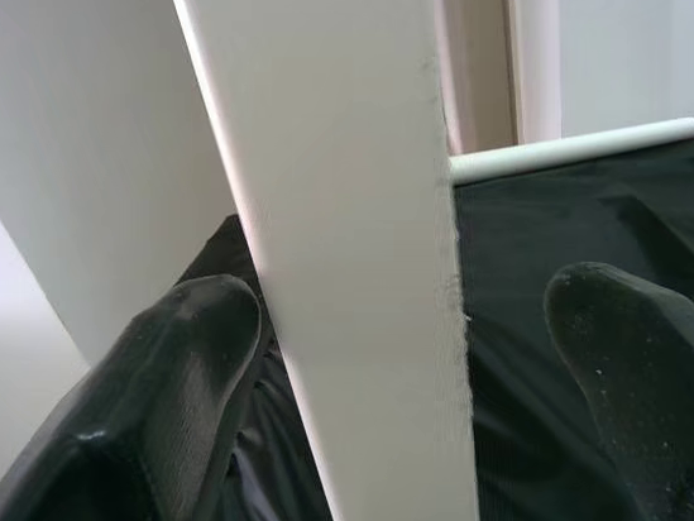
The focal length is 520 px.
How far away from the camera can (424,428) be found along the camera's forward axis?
108mm

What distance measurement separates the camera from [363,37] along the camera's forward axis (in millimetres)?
75

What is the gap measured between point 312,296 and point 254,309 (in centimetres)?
1.1

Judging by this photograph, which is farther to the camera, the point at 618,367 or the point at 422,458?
the point at 422,458

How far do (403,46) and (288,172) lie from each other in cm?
2.6

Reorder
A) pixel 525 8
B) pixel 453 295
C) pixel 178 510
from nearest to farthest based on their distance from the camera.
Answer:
pixel 178 510
pixel 453 295
pixel 525 8

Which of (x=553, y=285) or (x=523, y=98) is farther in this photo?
(x=523, y=98)

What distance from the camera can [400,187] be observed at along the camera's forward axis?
0.275 ft

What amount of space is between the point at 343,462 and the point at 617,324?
6.5cm

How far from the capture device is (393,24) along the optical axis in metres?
0.074

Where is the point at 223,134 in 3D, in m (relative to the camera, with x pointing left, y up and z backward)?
(0.020, 0.020, -0.082)

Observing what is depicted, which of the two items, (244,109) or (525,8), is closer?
(244,109)

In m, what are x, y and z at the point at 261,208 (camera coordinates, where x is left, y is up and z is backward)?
(0.014, 0.009, -0.087)

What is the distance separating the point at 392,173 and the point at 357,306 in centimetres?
2.6

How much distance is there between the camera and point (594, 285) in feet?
0.286

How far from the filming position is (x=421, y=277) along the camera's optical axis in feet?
0.299

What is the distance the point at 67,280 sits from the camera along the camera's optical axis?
85.0 centimetres

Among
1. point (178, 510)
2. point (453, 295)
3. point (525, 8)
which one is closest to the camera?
point (178, 510)

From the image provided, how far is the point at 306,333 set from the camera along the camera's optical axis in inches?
3.86

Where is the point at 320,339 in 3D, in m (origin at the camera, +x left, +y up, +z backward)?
(0.005, -0.015, -0.098)

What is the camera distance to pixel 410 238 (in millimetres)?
88

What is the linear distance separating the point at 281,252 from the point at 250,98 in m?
0.026

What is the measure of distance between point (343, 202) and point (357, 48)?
0.078ft
